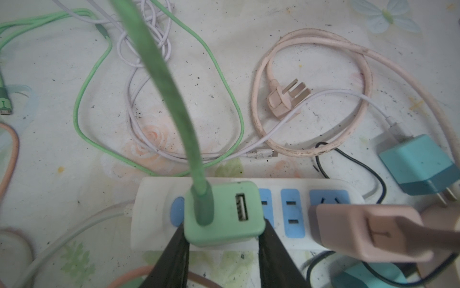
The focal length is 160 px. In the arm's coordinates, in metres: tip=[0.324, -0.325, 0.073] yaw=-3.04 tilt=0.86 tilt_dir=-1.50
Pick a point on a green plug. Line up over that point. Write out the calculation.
Green plug: pixel (223, 214)
Going straight down, the gripper lands at: (222, 232)
Offset right in the image ≈ 0.000 m
Offset up in the image ≈ 0.009 m
Image right, in the arm's axes = (cos(yaw), sin(yaw)) = (cos(-3.04), sin(-3.04)) = (-0.995, -0.101)
Image up, in the arm's axes = (-sin(yaw), cos(yaw)) = (0.101, -0.995)
Move = offset right * image right + offset up * image up = 0.000 * (-0.995, -0.101) + 0.009 * (0.101, -0.995) = (0.001, -0.009) m
Goal = tip + move = (0.324, -0.325) + (0.001, -0.009) = (0.325, -0.334) m
Length of the move = sqrt(0.001^2 + (-0.009)^2) = 0.009 m
Lined up already (within 0.02 m)? 0.009 < 0.02, so yes
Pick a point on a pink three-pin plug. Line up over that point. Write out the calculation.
Pink three-pin plug: pixel (283, 99)
Going straight down, the gripper lands at: (222, 232)
Offset right in the image ≈ 0.064 m
Offset up in the image ≈ 0.107 m
Image right, in the arm's axes = (cos(yaw), sin(yaw)) = (cos(-3.04), sin(-3.04)) = (-0.995, -0.101)
Image up, in the arm's axes = (-sin(yaw), cos(yaw)) = (0.101, -0.995)
Move = offset right * image right + offset up * image up = 0.064 * (-0.995, -0.101) + 0.107 * (0.101, -0.995) = (-0.053, -0.113) m
Goal = tip + move = (0.324, -0.325) + (-0.053, -0.113) = (0.271, -0.438) m
Length of the move = sqrt((-0.053)^2 + (-0.113)^2) = 0.125 m
Lined up already (within 0.02 m)? 0.125 >= 0.02, so no
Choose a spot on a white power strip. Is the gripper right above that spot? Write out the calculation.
White power strip: pixel (293, 185)
Going straight down, the gripper lands at: (222, 232)
Offset right in the image ≈ 0.061 m
Offset up in the image ≈ 0.028 m
Image right, in the arm's axes = (cos(yaw), sin(yaw)) = (cos(-3.04), sin(-3.04)) = (-0.995, -0.101)
Image up, in the arm's axes = (-sin(yaw), cos(yaw)) = (0.101, -0.995)
Move = offset right * image right + offset up * image up = 0.061 * (-0.995, -0.101) + 0.028 * (0.101, -0.995) = (-0.058, -0.034) m
Goal = tip + move = (0.324, -0.325) + (-0.058, -0.034) = (0.266, -0.359) m
Length of the move = sqrt((-0.058)^2 + (-0.034)^2) = 0.067 m
Lined up (within 0.02 m)? 0.067 >= 0.02, so no
